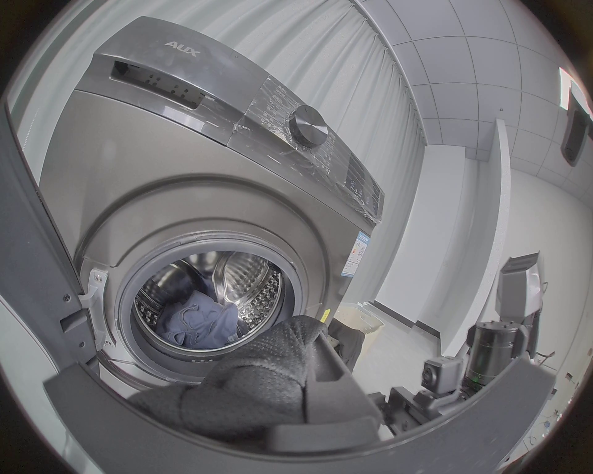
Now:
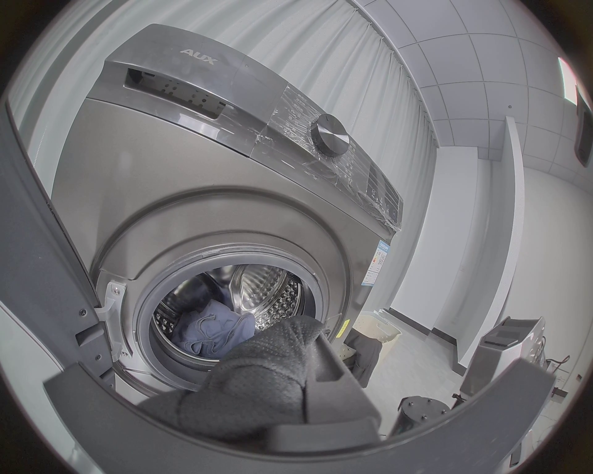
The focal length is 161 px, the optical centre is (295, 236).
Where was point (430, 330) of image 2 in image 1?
[414, 322]
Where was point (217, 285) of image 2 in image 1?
[200, 276]
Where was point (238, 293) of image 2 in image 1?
[221, 284]
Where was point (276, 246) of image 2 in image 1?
[253, 234]
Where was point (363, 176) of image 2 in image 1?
[341, 167]
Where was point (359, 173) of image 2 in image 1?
[338, 164]
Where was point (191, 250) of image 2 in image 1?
[170, 237]
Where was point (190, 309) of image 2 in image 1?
[174, 300]
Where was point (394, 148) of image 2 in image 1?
[382, 144]
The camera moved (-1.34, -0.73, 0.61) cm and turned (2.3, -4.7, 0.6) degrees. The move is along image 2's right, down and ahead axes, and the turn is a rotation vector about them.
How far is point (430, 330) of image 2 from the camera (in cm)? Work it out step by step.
In image 1: (414, 322)
Lens distortion: too large to triangulate
Depth ≈ 160.1 cm
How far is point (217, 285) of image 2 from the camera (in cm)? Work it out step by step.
In image 1: (200, 276)
Lens distortion: too large to triangulate
Depth ≈ 46.7 cm
